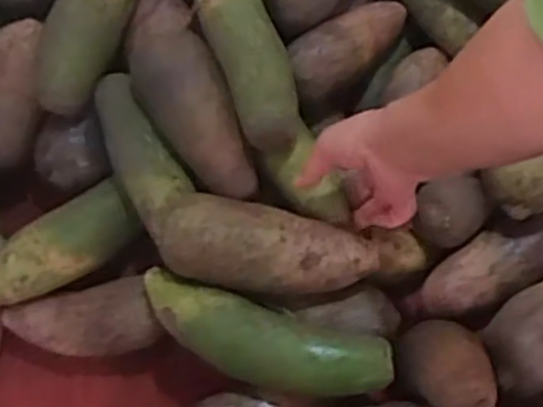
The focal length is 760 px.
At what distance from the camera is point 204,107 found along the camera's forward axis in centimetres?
64.5

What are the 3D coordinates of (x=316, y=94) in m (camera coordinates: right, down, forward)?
(0.042, -0.100, 0.696)

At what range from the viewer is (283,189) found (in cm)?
67.3

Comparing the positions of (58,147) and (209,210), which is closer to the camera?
(209,210)

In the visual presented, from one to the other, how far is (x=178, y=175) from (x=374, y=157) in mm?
202

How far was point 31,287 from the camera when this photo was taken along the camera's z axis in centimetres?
66.5

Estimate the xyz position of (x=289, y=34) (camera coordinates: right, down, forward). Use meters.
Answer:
(0.018, -0.159, 0.712)

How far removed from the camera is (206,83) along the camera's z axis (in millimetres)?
651

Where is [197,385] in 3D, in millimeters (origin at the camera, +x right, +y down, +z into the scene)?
(-57, 148, 651)

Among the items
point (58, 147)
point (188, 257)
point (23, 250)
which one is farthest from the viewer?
point (58, 147)

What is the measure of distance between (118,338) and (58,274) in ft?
0.24

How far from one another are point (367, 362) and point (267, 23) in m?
0.30

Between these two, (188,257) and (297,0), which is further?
(297,0)

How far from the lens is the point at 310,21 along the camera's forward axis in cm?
71.1

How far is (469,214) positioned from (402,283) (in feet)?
0.33

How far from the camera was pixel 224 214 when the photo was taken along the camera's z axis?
0.60 metres

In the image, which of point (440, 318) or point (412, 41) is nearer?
point (440, 318)

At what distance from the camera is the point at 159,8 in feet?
2.43

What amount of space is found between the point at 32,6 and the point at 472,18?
0.44 meters

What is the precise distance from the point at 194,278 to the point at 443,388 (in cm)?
21.0

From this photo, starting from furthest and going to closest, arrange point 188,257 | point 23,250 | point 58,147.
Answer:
point 58,147 → point 23,250 → point 188,257

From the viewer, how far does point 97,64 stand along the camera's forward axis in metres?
0.72

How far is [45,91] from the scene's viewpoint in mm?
711
